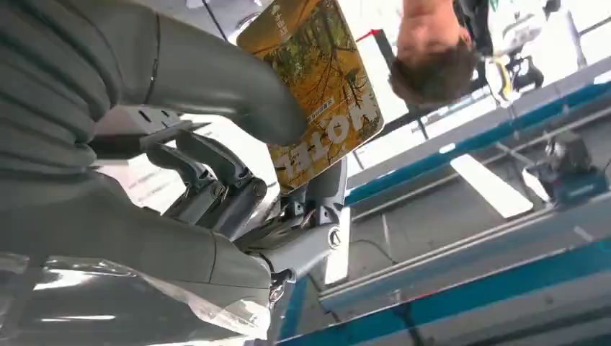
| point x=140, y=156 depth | 86 cm |
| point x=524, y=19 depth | 151 cm |
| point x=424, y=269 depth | 220 cm |
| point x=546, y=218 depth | 194 cm |
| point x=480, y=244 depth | 207 cm |
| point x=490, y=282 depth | 183 cm |
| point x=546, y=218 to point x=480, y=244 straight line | 41 cm |
